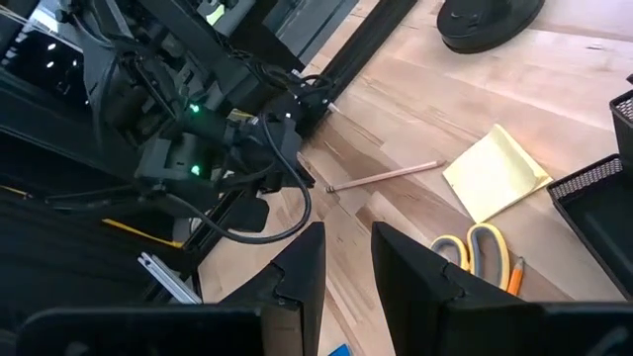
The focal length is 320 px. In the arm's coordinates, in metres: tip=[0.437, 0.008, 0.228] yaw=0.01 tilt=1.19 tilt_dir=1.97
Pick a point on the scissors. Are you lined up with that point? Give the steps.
Scissors: at (482, 230)
Spot straight below the gripper: (546, 341)
Gap right in the image ≈ -0.015 m
Gap up in the image ≈ 0.096 m
Image right, in the arm's axes = (cos(yaw), sin(yaw)) = (cos(0.01), sin(0.01)) = (1.000, 0.010)
Image up, in the arm's axes = (-sin(yaw), cos(yaw)) = (-0.010, 1.000)
Move = gap right × image right + gap up × image up = -0.015 × (1.000, 0.010) + 0.096 × (-0.010, 1.000) = (-0.016, 0.096) m
Target = tip + move = (0.437, 0.008) + (-0.016, 0.096) = (0.421, 0.104) m
Length of the move = √((-0.016)² + 0.096²) = 0.097 m
Lined up (within 0.02 m)? 0.097 ≥ 0.02, so no
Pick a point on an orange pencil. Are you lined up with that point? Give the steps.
Orange pencil: at (517, 272)
Spot straight below the gripper: (546, 341)
Gap right in the image ≈ 0.001 m
Gap up in the image ≈ 0.052 m
Image right, in the arm's axes = (cos(yaw), sin(yaw)) = (cos(0.01), sin(0.01)) = (1.000, 0.010)
Image up, in the arm's axes = (-sin(yaw), cos(yaw)) = (-0.010, 1.000)
Move = gap right × image right + gap up × image up = 0.001 × (1.000, 0.010) + 0.052 × (-0.010, 1.000) = (0.000, 0.052) m
Target = tip + move = (0.437, 0.008) + (0.000, 0.052) = (0.437, 0.060) m
Length of the move = √(0.000² + 0.052²) = 0.052 m
Lined up (within 0.02 m)? 0.052 ≥ 0.02, so no
